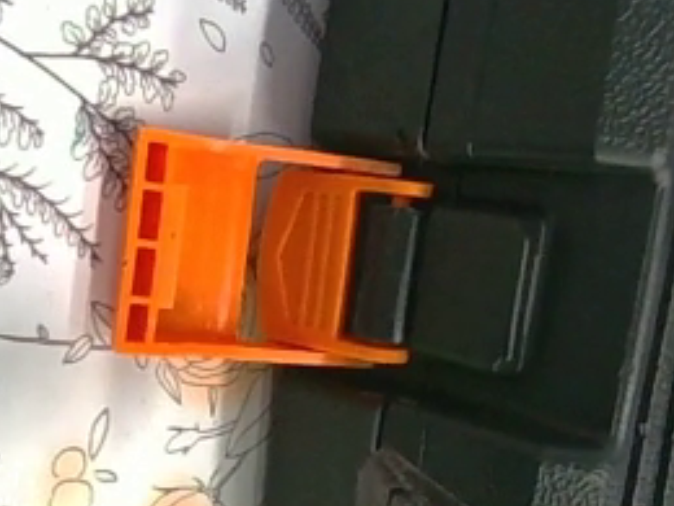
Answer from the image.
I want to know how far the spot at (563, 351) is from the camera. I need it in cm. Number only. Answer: 15.8
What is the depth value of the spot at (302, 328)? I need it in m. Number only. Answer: 0.173
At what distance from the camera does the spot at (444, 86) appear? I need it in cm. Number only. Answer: 16.6
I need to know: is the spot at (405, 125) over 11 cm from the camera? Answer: Yes.
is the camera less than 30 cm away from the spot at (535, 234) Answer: Yes.
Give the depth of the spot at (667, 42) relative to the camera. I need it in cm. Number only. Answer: 15.3
